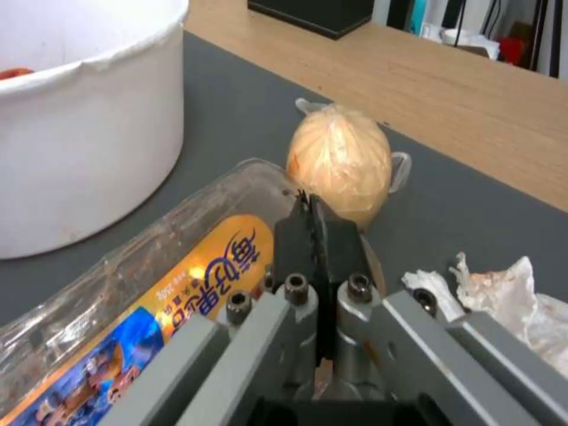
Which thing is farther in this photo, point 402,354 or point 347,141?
point 347,141

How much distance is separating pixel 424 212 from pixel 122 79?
8.70 inches

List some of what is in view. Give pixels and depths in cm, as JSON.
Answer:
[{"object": "ball", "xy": [341, 160], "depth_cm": 18.2}, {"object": "crumpled tissue", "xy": [508, 290], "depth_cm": 15.0}]

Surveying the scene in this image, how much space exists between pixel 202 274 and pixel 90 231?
111mm

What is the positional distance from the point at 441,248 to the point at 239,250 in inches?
5.75

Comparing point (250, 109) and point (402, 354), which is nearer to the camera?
point (402, 354)

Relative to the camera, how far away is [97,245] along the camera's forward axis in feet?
0.641

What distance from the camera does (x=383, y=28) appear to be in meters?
0.500

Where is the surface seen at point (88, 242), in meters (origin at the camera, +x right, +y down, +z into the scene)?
(-0.136, 0.017, 0.197)

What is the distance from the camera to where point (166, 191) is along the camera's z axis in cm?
23.4

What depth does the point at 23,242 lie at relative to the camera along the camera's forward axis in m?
0.179

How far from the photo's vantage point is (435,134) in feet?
0.991

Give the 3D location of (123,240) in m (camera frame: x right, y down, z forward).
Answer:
(-0.113, 0.016, 0.200)

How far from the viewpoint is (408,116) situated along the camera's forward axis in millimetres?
323

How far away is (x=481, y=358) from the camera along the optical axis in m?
0.067

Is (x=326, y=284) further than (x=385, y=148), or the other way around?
(x=385, y=148)

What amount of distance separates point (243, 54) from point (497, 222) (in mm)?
341

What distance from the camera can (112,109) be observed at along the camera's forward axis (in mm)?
170
